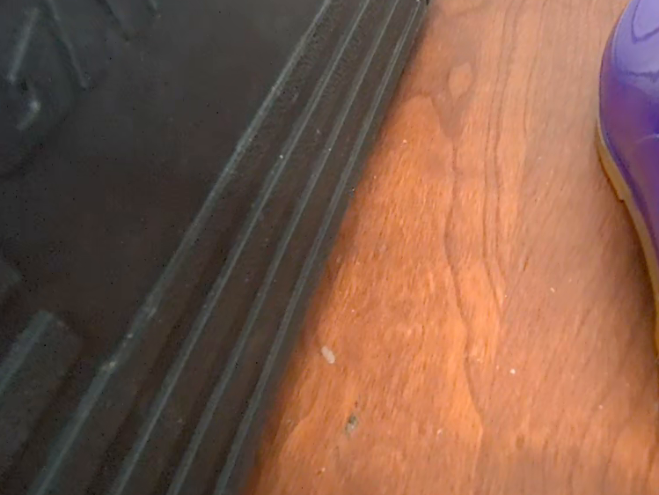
> Is point (152, 343) less than 300 millimeters away from where the picture was taken? Write 1 for yes and 0 for no.
1
> how far away is point (647, 39) from the camera in this shot
Reply in plain English.
Close to 185 millimeters.
> Less than 80 millimeters between the lens and point (545, 281)? Write 1 for yes and 0 for no.
0
